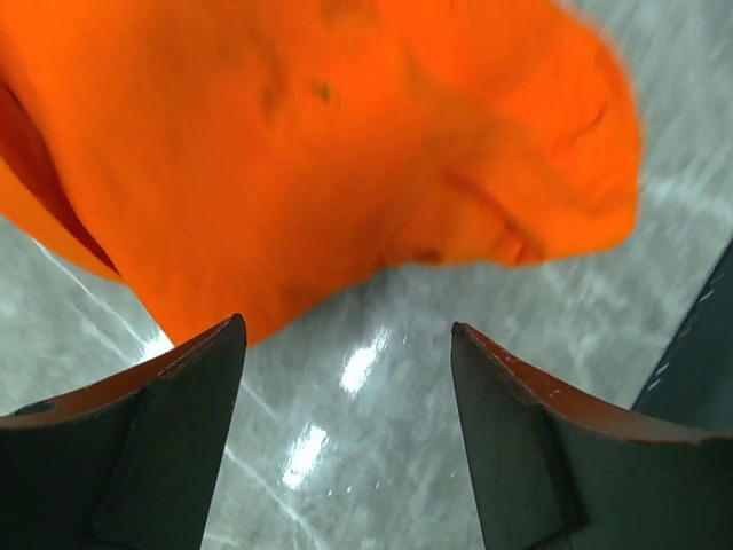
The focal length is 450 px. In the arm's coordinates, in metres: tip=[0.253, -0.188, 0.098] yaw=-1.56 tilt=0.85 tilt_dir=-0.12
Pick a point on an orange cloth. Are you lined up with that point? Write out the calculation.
Orange cloth: at (321, 149)
Spot straight below the gripper: (330, 304)
Gap right in the image ~ -0.007 m
Gap up in the image ~ 0.074 m
Image right, in the arm's axes = (cos(yaw), sin(yaw)) = (cos(-1.56), sin(-1.56)) = (0.011, -1.000)
Image up, in the arm's axes = (-sin(yaw), cos(yaw)) = (1.000, 0.011)
Move = gap right * image right + gap up * image up = -0.007 * (0.011, -1.000) + 0.074 * (1.000, 0.011) = (0.074, 0.008) m
Goal = tip + move = (0.253, -0.188) + (0.074, 0.008) = (0.327, -0.180) m
Length of the move = sqrt(0.074**2 + 0.008**2) = 0.074 m
Lined up (within 0.02 m)? 0.074 >= 0.02, so no
